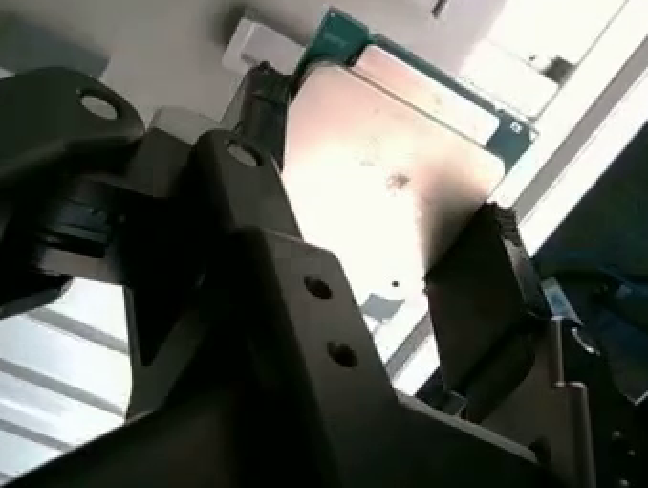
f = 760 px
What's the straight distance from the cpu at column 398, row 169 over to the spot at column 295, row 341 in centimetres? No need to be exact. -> 8 centimeters
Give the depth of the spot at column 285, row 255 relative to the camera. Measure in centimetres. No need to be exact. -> 9 centimeters
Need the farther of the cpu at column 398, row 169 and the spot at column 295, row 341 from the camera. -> The cpu at column 398, row 169
